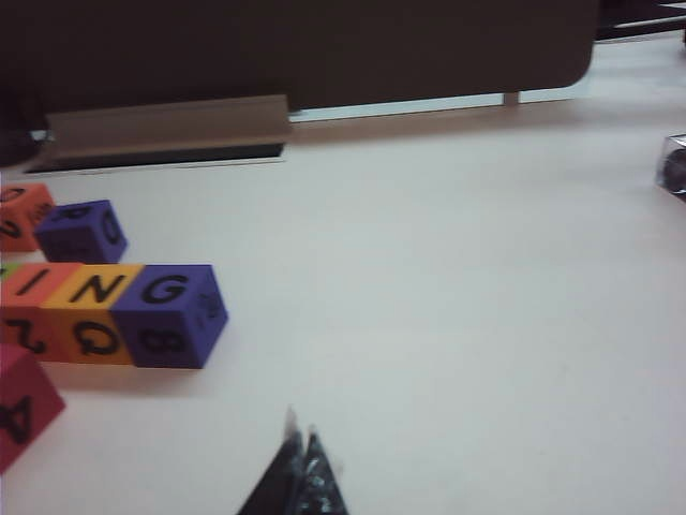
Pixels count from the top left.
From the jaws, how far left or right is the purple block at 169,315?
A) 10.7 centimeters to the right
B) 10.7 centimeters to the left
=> B) 10.7 centimeters to the left
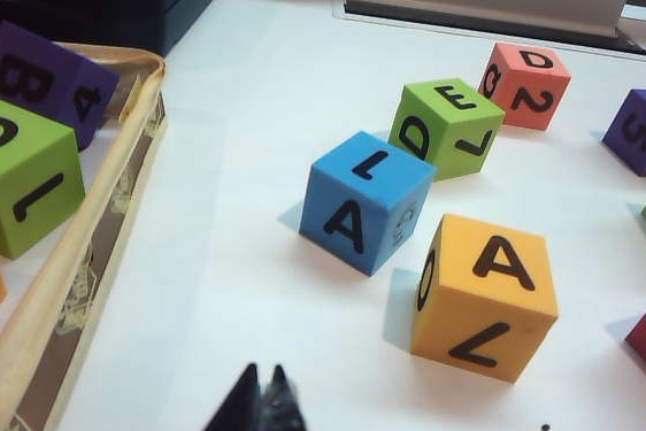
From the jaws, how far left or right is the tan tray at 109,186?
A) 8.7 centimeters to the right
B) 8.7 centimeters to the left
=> B) 8.7 centimeters to the left
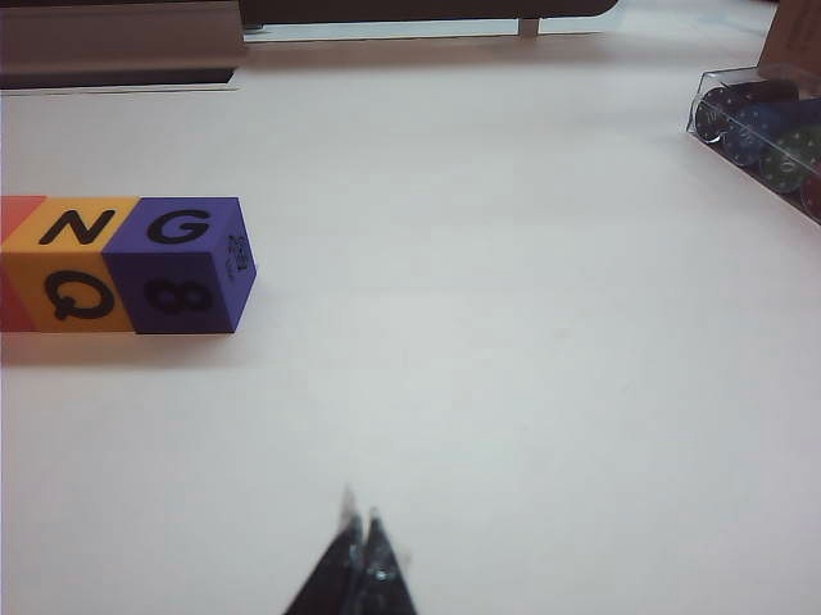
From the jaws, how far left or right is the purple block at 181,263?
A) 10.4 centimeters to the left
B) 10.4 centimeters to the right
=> A) 10.4 centimeters to the left
